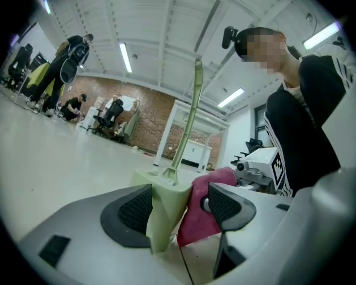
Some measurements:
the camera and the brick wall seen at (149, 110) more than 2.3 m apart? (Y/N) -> Y.
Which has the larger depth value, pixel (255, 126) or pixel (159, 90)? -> Pixel (159, 90).
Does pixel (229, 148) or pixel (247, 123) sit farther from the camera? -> Pixel (229, 148).
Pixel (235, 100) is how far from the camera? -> About 2.86 m.
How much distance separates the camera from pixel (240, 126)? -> About 2.83 m.
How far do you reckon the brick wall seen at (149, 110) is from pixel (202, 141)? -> About 2.42 m.
